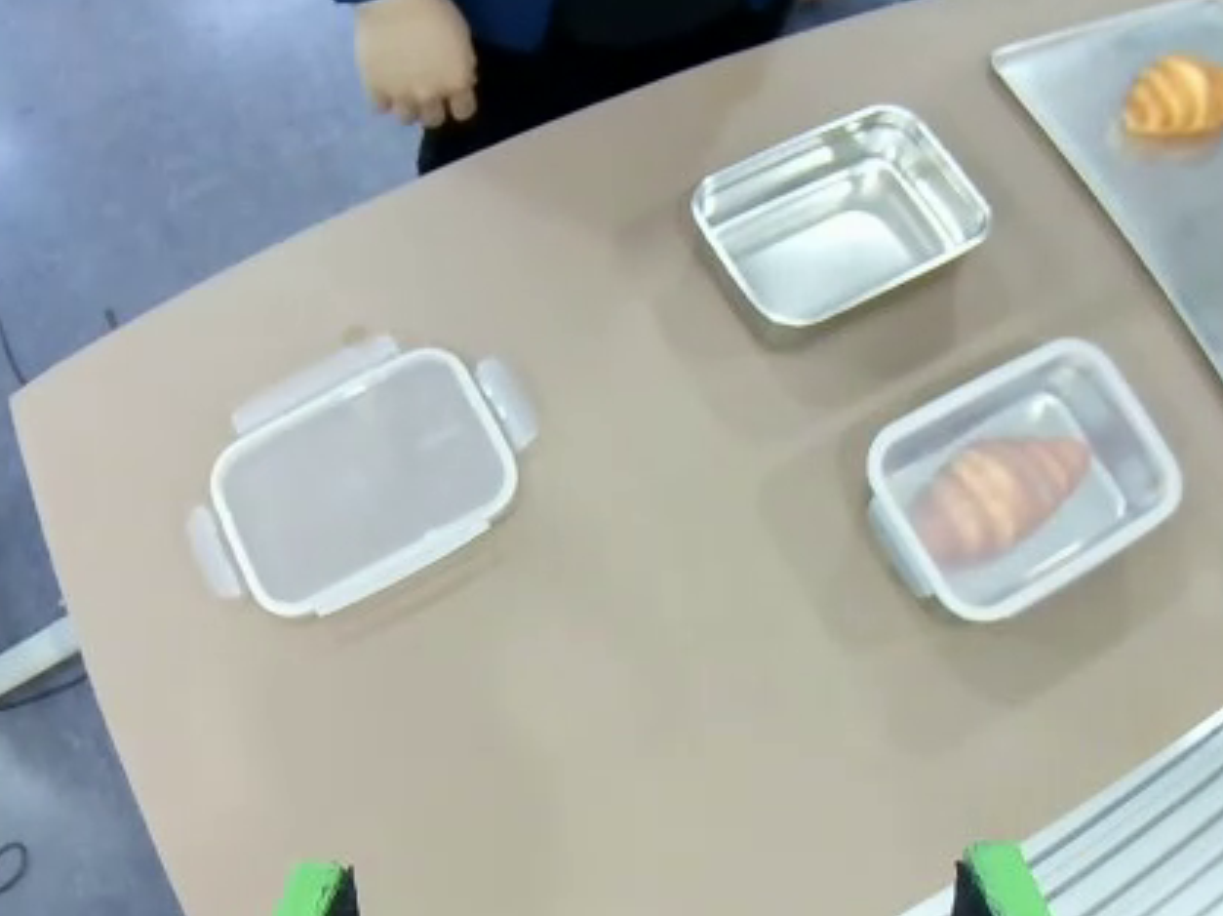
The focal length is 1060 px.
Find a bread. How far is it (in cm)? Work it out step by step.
Pixel: (999, 490)
Opposite edges: (966, 448), (1032, 530)
Size in pixels = √((1032 − 966)² + (530 − 448)²) = 105 px
Actual size ≈ 6.6 cm
Depth = focal length × actual size ÷ size in pixels = 1060 × 6.6 ÷ 105 = 66.6 cm
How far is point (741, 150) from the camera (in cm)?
73.3
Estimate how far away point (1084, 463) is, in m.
0.665
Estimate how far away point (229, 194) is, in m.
1.700
